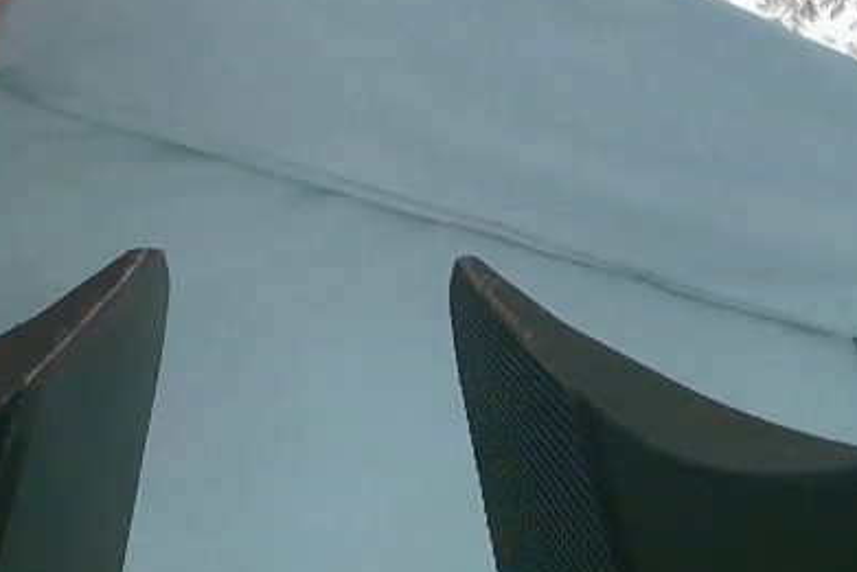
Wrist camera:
Prompt: gripper goes 0.4m forward, fingertips past the blue cloth at (x=503, y=75)? Yes or no?
Response: Yes

Prompt: Hey, if someone wanted to slide the blue cloth at (x=503, y=75) so it lines up with the gripper, would they push it right or left in the photo?
Response: Left

